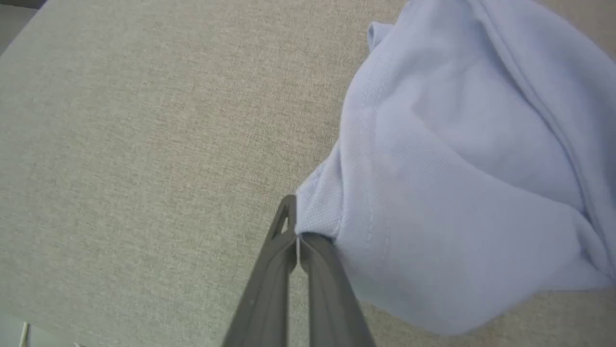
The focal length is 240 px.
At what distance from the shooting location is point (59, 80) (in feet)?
0.565

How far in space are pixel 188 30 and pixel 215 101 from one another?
7.3 cm

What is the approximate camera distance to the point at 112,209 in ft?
0.458

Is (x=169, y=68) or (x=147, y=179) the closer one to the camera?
(x=147, y=179)

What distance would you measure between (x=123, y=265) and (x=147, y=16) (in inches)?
7.49

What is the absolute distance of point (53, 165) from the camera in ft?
0.495

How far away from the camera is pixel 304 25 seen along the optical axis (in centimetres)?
17.6

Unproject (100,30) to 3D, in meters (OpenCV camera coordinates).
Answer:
(-0.168, -0.112, 0.186)

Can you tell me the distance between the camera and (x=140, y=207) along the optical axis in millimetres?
139

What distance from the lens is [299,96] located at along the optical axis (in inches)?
6.07

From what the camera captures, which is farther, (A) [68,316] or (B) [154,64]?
(B) [154,64]

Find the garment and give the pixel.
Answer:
[457, 168]

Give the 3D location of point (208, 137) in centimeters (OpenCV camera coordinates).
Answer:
(-6.1, -1.9, 14.9)

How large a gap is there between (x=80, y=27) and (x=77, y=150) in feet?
0.388

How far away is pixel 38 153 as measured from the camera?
0.154 metres

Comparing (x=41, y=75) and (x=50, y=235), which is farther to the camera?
(x=41, y=75)

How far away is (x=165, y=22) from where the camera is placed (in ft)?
0.607

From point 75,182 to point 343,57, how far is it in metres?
0.192
